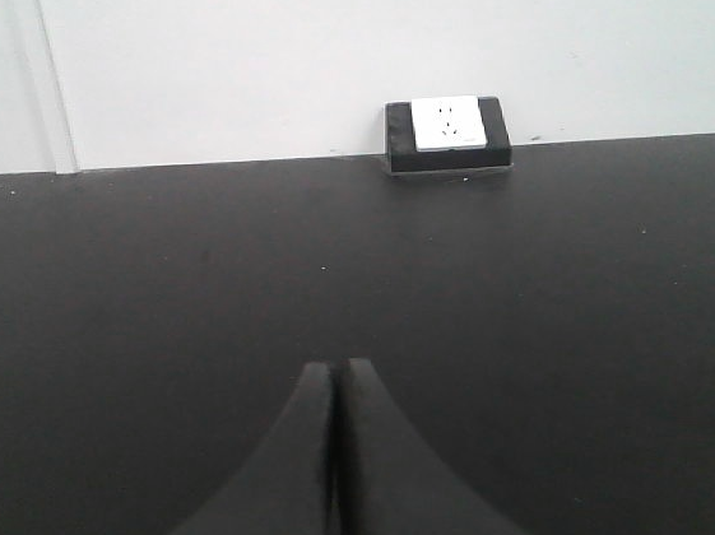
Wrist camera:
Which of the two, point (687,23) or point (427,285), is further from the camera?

point (687,23)

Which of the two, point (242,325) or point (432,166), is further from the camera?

point (432,166)

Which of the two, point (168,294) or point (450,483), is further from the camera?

point (168,294)

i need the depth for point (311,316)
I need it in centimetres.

46.5

